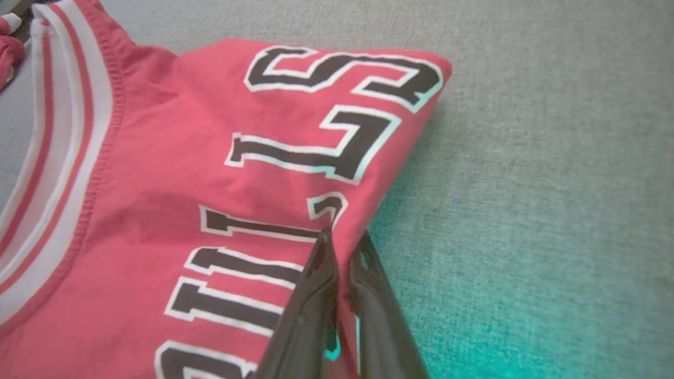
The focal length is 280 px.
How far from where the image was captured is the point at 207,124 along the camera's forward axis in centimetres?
12.4

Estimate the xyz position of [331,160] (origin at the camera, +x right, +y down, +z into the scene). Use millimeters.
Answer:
(-2, -9, 91)

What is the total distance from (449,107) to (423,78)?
2.5 cm

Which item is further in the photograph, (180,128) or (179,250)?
(180,128)

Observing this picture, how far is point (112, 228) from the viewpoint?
0.112 meters

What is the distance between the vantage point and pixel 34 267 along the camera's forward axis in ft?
0.363

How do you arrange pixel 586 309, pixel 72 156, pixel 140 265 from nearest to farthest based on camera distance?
pixel 586 309
pixel 140 265
pixel 72 156

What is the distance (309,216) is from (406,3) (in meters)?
0.130

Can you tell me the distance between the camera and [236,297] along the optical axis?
9.0cm

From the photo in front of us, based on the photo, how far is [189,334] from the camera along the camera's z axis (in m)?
0.087

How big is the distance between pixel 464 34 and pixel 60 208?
19.6 cm

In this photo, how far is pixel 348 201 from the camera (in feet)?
0.297

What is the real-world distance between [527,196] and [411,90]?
0.054 meters

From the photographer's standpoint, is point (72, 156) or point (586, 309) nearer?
point (586, 309)

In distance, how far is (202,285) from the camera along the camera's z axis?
9.5cm

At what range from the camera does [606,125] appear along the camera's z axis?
0.319ft

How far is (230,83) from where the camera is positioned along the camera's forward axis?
11.5cm

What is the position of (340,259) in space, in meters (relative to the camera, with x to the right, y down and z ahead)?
(0.001, 0.021, 0.082)

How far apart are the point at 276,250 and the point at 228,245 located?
19mm

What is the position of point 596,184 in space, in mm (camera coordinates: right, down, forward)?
(87, -2, 90)

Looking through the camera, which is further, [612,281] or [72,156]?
[72,156]

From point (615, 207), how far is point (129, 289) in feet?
0.563

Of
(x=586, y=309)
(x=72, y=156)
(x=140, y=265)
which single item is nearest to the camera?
(x=586, y=309)
